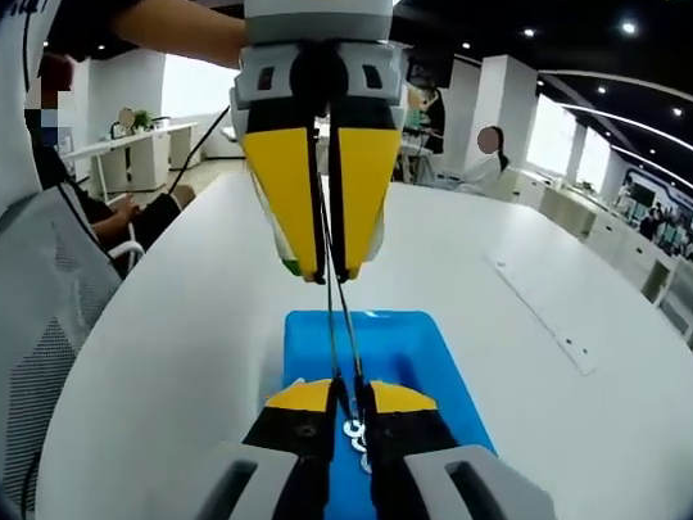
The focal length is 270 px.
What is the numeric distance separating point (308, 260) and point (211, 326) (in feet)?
0.734

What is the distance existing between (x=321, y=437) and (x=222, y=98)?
15.458 feet

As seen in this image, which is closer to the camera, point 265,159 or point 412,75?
point 265,159

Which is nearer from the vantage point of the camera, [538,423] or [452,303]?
[538,423]

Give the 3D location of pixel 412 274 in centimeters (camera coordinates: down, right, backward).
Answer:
(2.1, 9.6, -38.6)

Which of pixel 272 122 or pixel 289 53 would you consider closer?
pixel 272 122

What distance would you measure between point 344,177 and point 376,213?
0.015 meters

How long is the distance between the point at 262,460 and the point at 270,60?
0.515 ft

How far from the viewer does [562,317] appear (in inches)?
12.72

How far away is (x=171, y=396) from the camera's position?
0.559 feet

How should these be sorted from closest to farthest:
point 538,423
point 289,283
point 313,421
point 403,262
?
point 313,421, point 538,423, point 289,283, point 403,262

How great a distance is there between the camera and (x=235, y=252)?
375mm

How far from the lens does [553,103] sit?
3202mm

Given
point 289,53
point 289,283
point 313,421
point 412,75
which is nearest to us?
point 313,421

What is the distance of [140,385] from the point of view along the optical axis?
16.7 centimetres

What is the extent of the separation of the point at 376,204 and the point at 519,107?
4.509 m

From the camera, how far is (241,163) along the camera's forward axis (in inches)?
147.93

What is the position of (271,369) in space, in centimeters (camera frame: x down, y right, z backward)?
(9.6, -6.6, -21.9)

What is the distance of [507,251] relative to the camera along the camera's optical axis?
0.511 metres

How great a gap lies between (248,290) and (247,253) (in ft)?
0.289

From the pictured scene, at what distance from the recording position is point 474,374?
234mm

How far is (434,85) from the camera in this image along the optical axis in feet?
5.019

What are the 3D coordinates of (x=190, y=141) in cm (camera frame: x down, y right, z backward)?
(-174.4, -232.2, -326.5)
